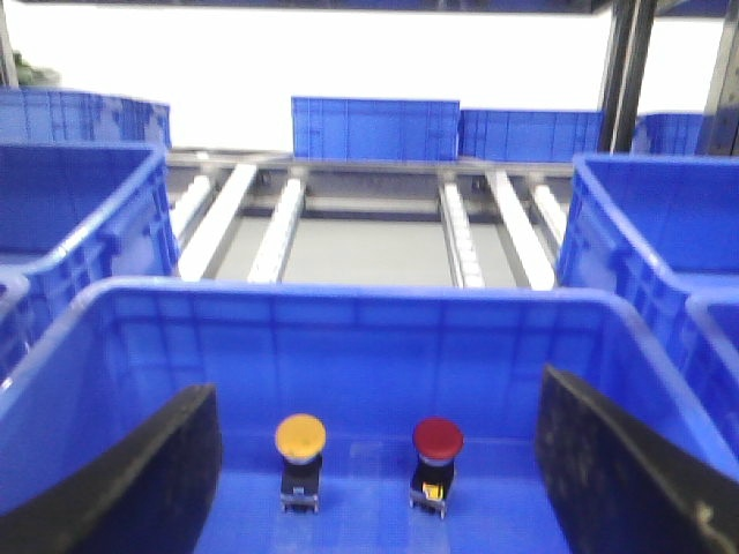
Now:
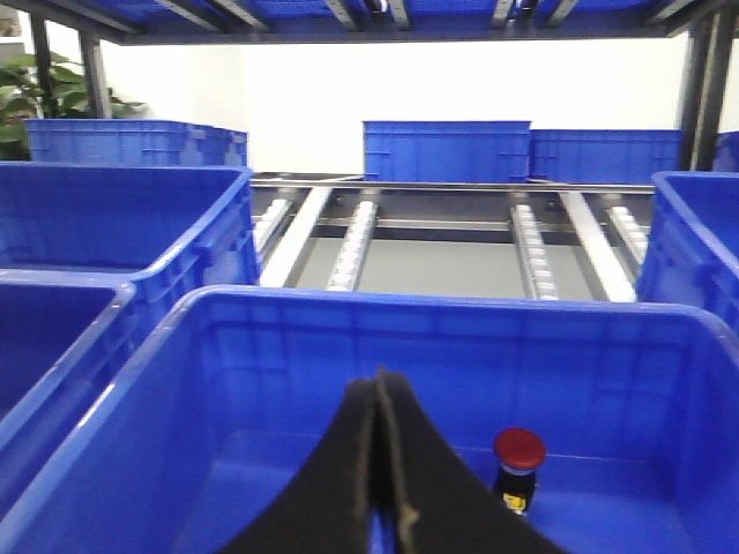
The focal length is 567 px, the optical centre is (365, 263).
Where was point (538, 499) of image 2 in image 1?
[457, 486]
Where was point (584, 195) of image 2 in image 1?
[509, 177]
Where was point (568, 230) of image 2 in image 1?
[493, 210]
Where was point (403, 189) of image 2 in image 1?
[331, 170]
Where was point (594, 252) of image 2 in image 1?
[516, 234]
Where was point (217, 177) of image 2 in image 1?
[127, 156]
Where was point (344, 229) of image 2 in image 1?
[271, 210]
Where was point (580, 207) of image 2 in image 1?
[505, 188]
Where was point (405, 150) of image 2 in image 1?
[336, 128]
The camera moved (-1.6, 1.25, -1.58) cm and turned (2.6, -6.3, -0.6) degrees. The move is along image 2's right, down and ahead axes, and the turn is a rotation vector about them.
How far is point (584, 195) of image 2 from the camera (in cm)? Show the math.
Same point in image 1: (509, 177)
Lens distortion: small
Corrected for the turn = (509, 177) rotated by (-2.6, 6.3, 0.6) degrees = (577, 203)
Parallax in y = 203 − 195 = 8 px, too small to triangulate
Depth by eye ≈ 109.4 cm
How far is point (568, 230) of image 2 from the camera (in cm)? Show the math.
Same point in image 1: (493, 210)
Lens distortion: small
Corrected for the turn = (493, 210) rotated by (-2.6, 6.3, 0.6) degrees = (560, 236)
Parallax in x = 560 − 568 = -8 px, too small to triangulate
Depth by eye ≈ 110.4 cm
